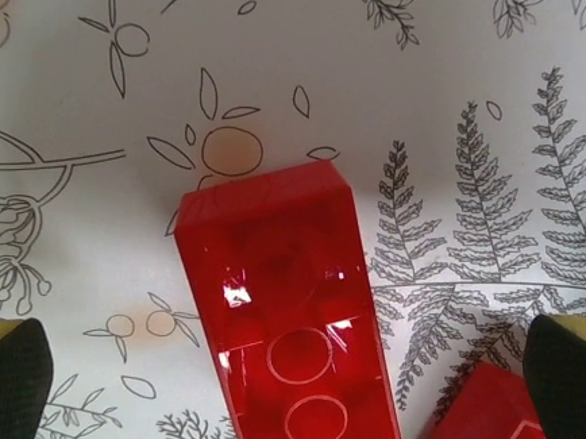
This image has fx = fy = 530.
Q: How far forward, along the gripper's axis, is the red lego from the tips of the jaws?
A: Approximately 0.5 cm
